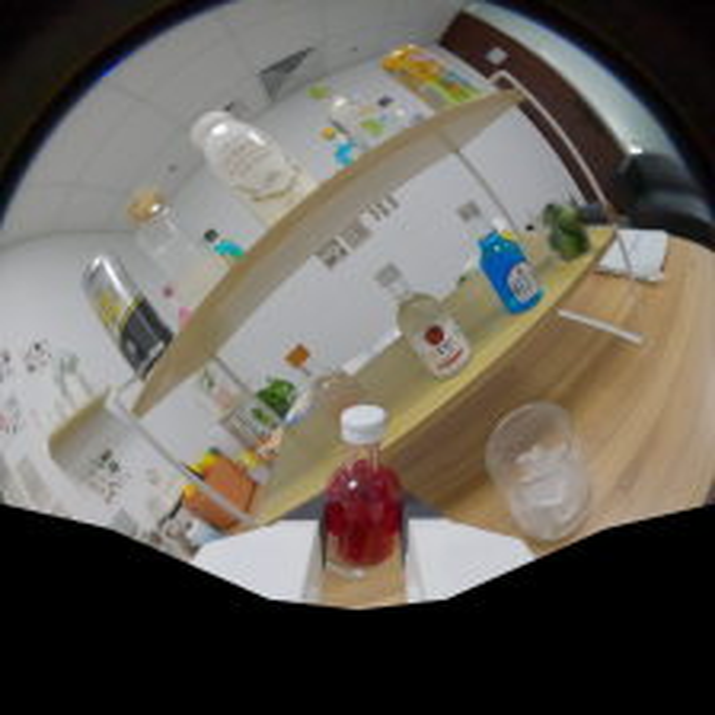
The difference in camera distance, the spot at [295, 464] minus the small red bottle at [362, 509], is 19.4 cm.
Out of the spot at [349, 122] and the spot at [541, 467], closest to the camera is the spot at [349, 122].
A straight line from the small red bottle at [362, 509] to the blue bottle at [509, 272] would be 19.2 cm long.
When the spot at [177, 432] and the blue bottle at [509, 272] are compared by distance to the camera, the closer is the blue bottle at [509, 272].
The extra depth of the spot at [126, 429] over the spot at [381, 173] is 60.0 cm.
The spot at [410, 349] sits 32.2 cm from the camera.
